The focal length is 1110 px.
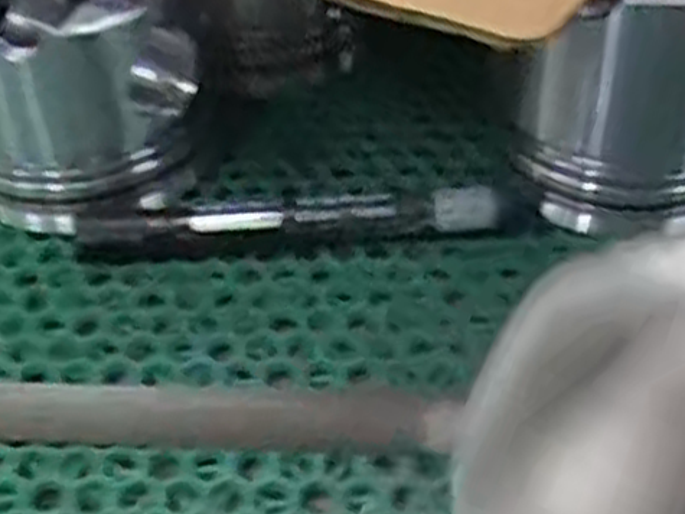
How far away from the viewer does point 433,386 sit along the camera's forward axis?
1.055 ft

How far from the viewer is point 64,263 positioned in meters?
0.36

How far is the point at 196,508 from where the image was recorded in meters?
0.29

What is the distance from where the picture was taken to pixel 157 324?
0.34 m

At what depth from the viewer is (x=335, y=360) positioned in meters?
0.33

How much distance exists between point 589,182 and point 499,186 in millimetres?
29

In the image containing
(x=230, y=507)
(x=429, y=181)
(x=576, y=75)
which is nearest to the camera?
(x=230, y=507)

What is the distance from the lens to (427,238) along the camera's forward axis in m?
0.35

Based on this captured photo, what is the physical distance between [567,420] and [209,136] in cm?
28.0

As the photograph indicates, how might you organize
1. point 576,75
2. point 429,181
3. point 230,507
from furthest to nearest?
point 429,181
point 576,75
point 230,507

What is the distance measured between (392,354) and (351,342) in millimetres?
13

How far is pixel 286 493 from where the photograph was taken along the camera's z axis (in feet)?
0.98

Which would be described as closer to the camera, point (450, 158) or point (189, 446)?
point (189, 446)

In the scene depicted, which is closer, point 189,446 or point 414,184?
point 189,446

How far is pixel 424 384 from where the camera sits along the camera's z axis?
1.057 ft

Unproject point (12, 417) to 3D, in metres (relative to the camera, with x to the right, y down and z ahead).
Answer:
(-0.092, 0.045, 0.314)

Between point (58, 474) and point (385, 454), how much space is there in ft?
0.29

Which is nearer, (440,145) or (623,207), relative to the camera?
(623,207)

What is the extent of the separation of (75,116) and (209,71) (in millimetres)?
60

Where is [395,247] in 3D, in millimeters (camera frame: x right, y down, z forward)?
(17, -3, 356)

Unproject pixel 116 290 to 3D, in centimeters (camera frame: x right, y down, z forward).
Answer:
(-7.1, 1.1, 35.1)

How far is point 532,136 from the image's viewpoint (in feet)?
1.14

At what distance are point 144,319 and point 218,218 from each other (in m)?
0.04
